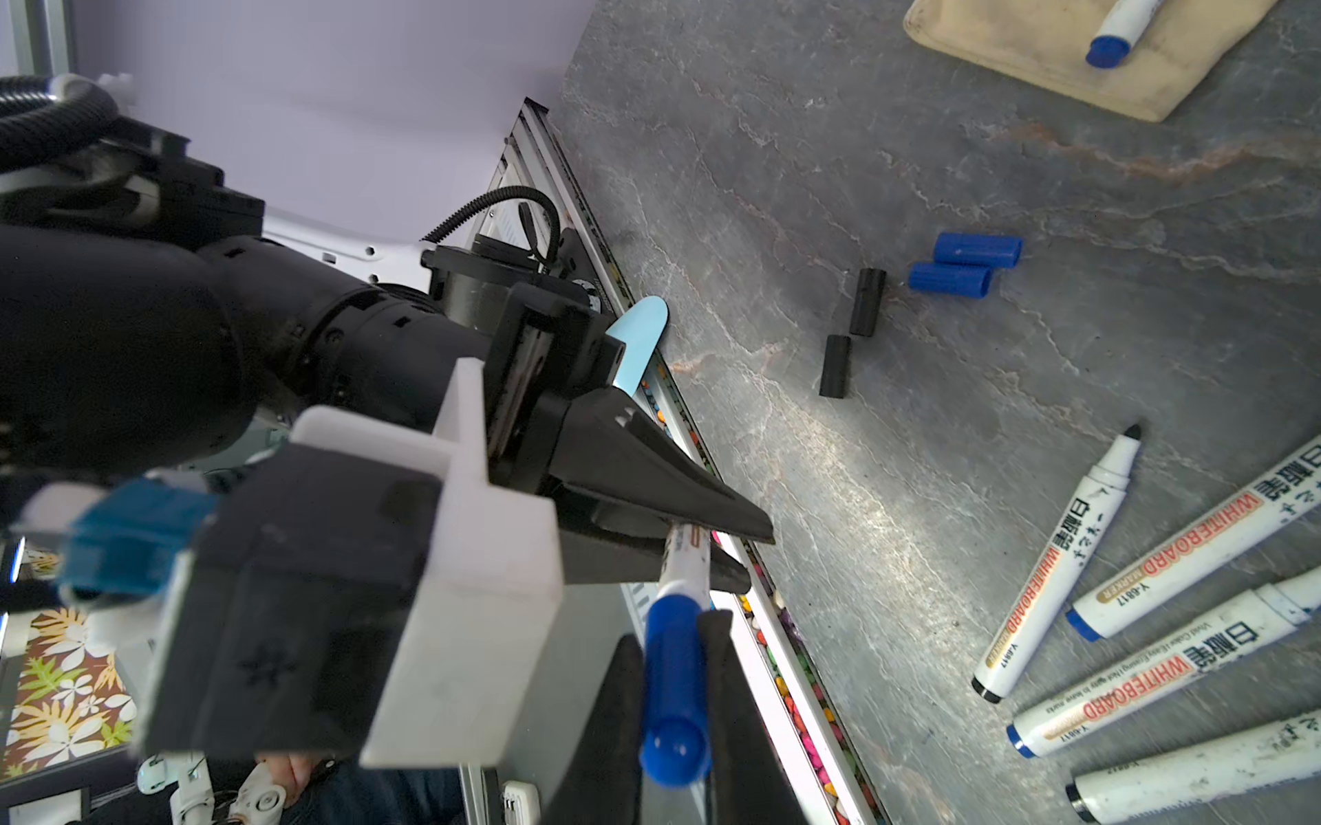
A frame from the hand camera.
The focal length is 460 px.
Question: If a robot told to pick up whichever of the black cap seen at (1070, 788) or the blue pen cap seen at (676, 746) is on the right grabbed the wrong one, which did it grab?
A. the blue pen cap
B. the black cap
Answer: A. the blue pen cap

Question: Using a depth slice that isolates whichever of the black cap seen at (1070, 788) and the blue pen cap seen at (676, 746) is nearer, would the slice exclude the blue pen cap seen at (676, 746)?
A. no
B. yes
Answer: A. no

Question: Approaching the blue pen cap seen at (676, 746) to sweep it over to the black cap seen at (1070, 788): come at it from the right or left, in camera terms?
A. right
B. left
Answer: B. left

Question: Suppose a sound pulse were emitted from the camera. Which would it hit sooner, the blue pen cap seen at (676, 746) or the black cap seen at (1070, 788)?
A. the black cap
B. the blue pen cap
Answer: B. the blue pen cap

